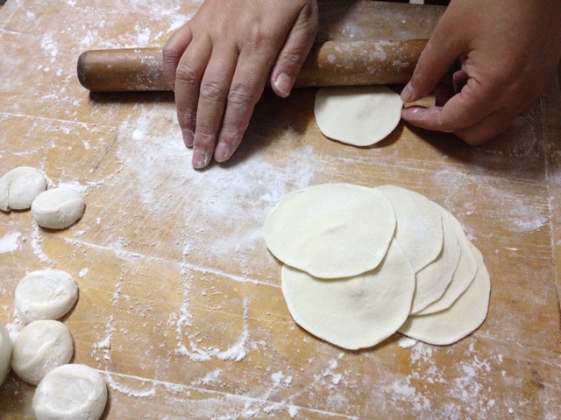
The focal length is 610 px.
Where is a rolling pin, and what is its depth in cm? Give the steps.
Position in the image: (311, 73)
Endpoints: (80, 71), (416, 60)
Apparent size = sqrt((416 - 80)**2 + (71 - 60)**2) = 336 px
True size ~ 24.4 cm
Depth = focal length * true size / apparent size = 610 * 24.4 / 336 = 44.3 cm
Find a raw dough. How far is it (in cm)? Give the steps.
Position in the image: (331, 229)
Endpoints: (265, 234), (394, 225)
Apparent size = sqrt((394 - 265)**2 + (234 - 225)**2) = 129 px
True size ~ 8.4 cm
Depth = focal length * true size / apparent size = 610 * 8.4 / 129 = 39.7 cm
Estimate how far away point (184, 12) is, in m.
0.509
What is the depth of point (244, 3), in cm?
42.2
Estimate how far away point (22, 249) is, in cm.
40.8
